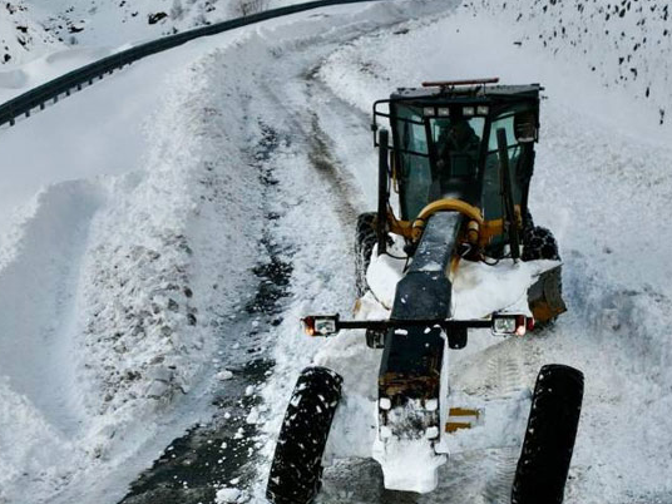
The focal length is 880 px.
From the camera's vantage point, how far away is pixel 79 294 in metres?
10.3

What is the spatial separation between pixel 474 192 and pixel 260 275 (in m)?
3.65

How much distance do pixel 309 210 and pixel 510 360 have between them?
5.40m

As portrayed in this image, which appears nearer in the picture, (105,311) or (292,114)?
(105,311)

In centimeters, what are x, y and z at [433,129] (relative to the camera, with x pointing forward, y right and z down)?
(786, 86, -110)

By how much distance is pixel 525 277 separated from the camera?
7400 millimetres

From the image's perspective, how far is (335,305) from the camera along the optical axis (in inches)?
381

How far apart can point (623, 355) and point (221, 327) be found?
4.05 meters

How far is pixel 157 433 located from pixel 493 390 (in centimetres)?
287

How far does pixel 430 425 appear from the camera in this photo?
5488 millimetres

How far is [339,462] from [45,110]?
1395cm

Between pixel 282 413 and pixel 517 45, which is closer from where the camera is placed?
pixel 282 413

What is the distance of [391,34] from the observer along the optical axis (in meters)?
29.2

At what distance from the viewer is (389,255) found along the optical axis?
7.76 meters

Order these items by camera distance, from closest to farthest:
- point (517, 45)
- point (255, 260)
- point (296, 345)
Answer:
point (296, 345) < point (255, 260) < point (517, 45)

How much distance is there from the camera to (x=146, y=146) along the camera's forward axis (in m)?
15.8

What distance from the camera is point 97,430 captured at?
7.33 metres

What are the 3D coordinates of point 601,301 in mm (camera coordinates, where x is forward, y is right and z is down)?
(8998, 2664, 494)

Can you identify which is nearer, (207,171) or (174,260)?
(174,260)

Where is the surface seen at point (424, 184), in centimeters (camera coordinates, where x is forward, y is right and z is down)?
(812, 81, -62)

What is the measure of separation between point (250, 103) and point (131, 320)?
10.9 meters

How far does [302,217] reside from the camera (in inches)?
493

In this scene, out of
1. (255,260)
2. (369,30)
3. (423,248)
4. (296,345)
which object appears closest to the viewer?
(423,248)
